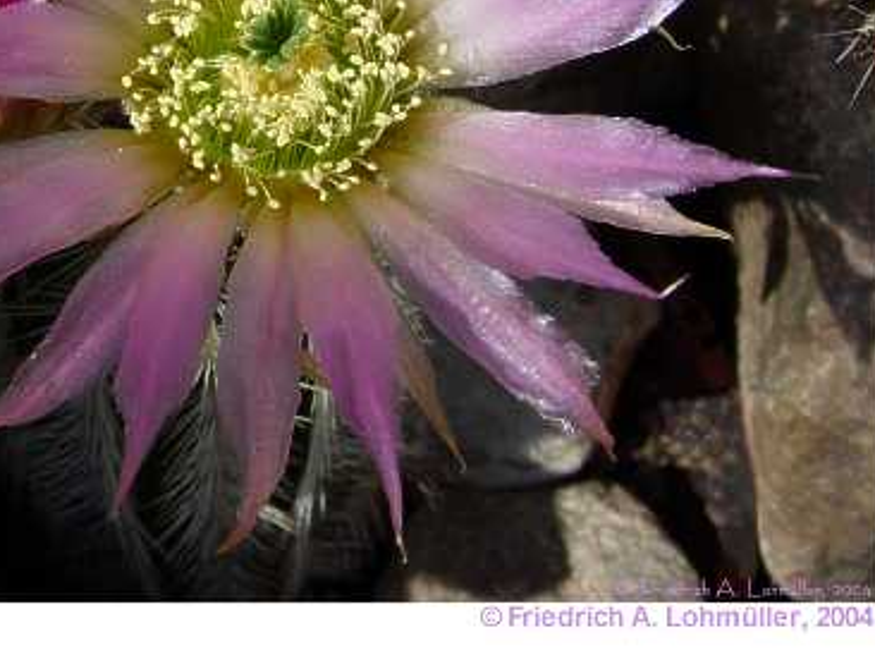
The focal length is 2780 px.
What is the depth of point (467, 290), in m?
0.255
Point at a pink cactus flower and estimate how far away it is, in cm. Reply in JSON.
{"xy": [290, 60], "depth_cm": 27.4}
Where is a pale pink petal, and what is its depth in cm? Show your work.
Location: (584, 163)
Edges: (417, 130), (785, 173)
Span in the image = sqrt((785 - 417)^2 + (173 - 130)^2) = 371 px
Actual span ≈ 3.4 cm
Distance = focal length * actual span / span in the image = 2780 * 3.4 / 371 = 25.5 cm
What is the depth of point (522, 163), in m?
0.259
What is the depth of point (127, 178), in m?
0.267
